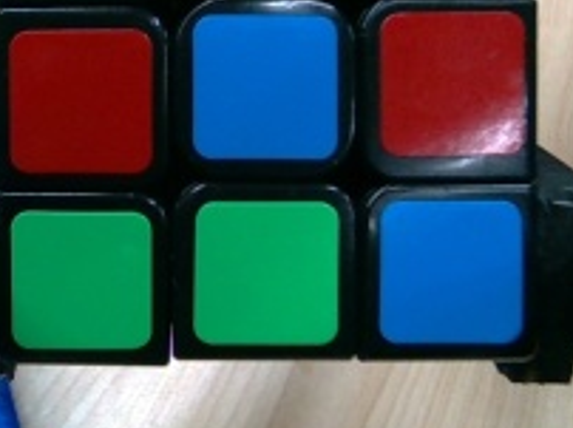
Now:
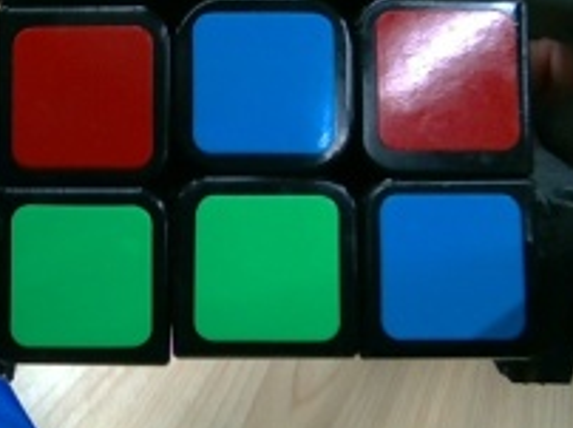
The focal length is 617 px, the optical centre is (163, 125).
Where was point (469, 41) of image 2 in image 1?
moved
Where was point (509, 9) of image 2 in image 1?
moved
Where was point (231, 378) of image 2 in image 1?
hidden
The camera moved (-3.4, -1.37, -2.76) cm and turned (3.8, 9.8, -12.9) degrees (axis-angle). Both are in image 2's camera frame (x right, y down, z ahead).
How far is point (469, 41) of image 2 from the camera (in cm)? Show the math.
Match in image 1: it moved, so can't triangulate
Depth by eye ≈ 7.1 cm
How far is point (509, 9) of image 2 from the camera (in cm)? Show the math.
Match in image 1: it moved, so can't triangulate
Depth by eye ≈ 7.1 cm
